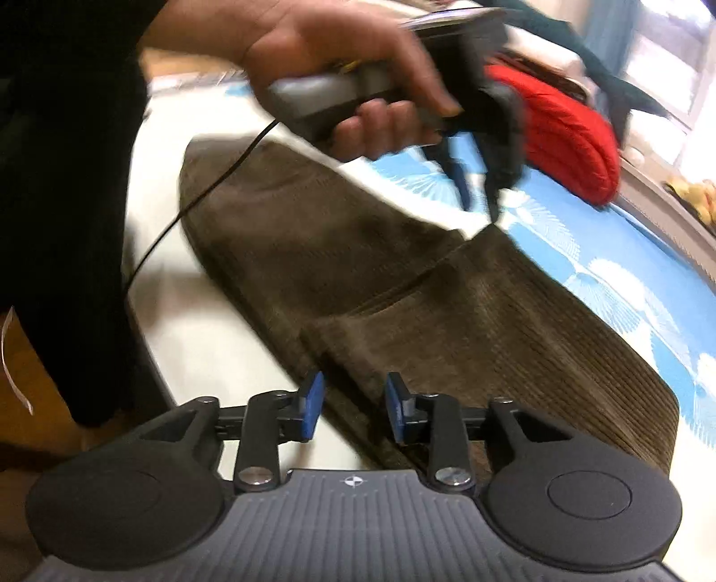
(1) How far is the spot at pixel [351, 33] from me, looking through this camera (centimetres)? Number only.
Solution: 15.6
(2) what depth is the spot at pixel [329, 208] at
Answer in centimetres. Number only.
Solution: 36.6
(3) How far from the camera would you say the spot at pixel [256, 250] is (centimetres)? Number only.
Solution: 29.4
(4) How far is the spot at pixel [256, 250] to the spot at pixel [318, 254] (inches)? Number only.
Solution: 2.3
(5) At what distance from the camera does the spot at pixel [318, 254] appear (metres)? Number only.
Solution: 0.315
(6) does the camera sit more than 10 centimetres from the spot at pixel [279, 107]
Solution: yes
